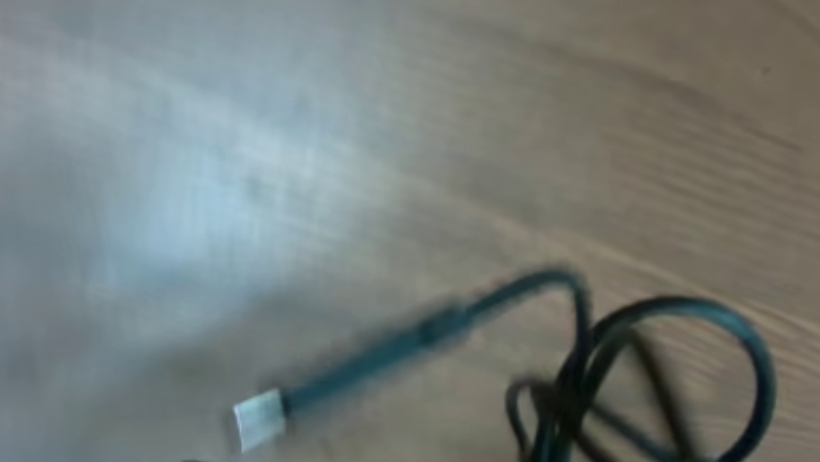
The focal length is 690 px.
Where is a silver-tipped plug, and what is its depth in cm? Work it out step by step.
Position in the image: (259, 420)
Endpoints: (236, 428), (285, 412)
Apparent span = √((285 − 236)² + (428 − 412)²) = 52 px
Real span ≈ 2.2 cm
Depth = focal length × real span ÷ apparent span = 690 × 2.2 ÷ 52 = 29.2 cm
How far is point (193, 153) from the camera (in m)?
0.294
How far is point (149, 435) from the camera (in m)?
0.287
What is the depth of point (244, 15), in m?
0.303
